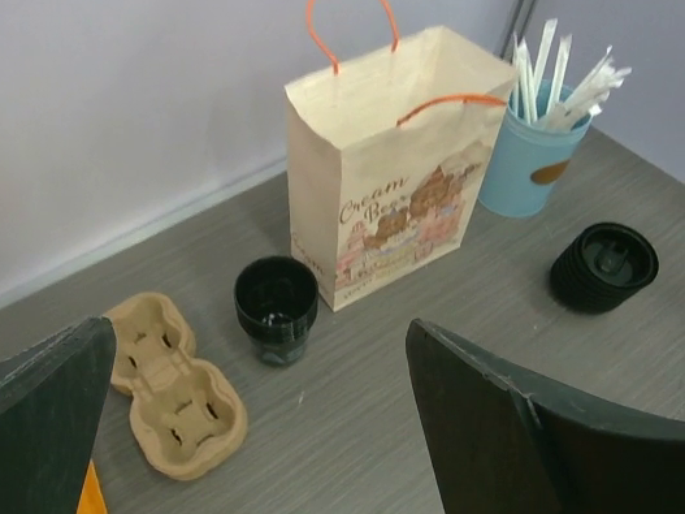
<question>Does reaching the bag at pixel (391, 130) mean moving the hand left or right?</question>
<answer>Right.</answer>
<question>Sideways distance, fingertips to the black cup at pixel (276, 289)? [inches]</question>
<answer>Right 0.5 inches.</answer>
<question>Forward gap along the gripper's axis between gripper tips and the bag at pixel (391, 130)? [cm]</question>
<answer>30.7 centimeters.</answer>
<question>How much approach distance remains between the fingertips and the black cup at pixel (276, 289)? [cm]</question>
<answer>27.9 centimeters.</answer>
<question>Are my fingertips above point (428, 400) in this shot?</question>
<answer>Yes.</answer>
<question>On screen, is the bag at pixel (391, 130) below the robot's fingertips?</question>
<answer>No.</answer>
